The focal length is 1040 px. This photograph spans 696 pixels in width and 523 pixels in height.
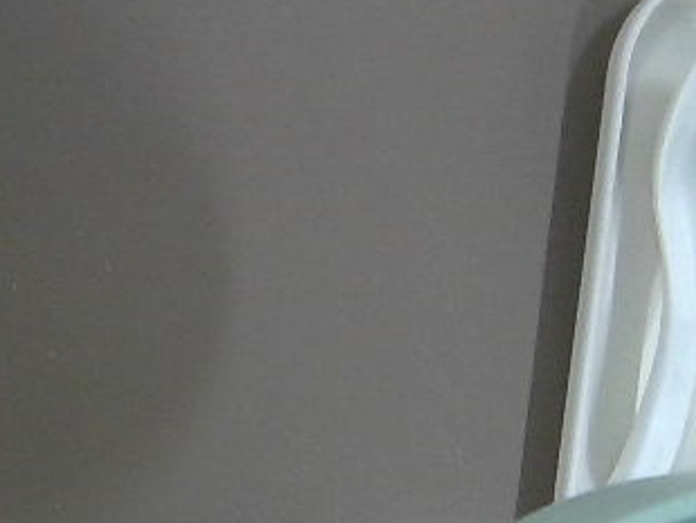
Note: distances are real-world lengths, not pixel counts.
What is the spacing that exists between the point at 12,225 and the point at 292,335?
0.085 metres

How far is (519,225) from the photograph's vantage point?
0.329 meters

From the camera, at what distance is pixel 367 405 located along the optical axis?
1.030ft

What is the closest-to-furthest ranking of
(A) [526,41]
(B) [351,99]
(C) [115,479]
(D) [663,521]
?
1. (D) [663,521]
2. (C) [115,479]
3. (B) [351,99]
4. (A) [526,41]

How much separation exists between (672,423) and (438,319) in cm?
8.2

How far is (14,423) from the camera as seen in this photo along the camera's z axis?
10.73 inches

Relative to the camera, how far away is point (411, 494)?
322mm

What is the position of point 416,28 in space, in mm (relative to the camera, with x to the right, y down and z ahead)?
(19, -66, 311)

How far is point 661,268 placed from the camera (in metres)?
0.336

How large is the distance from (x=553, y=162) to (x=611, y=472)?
0.332 feet

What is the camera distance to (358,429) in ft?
1.028

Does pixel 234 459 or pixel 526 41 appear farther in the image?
pixel 526 41

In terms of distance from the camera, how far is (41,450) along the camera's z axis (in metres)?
0.276

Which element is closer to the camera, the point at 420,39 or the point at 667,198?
the point at 420,39

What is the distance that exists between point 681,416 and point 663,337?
0.027 m

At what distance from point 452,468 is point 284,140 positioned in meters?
0.115

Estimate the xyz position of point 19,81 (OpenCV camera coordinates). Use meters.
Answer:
(-0.085, -0.046, 0.268)

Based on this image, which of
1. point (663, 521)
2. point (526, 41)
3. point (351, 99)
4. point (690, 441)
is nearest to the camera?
point (663, 521)

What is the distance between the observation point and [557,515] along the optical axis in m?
0.196

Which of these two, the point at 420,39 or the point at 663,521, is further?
the point at 420,39

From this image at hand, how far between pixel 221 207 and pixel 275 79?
38 millimetres

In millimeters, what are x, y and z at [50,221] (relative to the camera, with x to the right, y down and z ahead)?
(-79, -11, 273)

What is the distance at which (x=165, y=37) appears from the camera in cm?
28.2
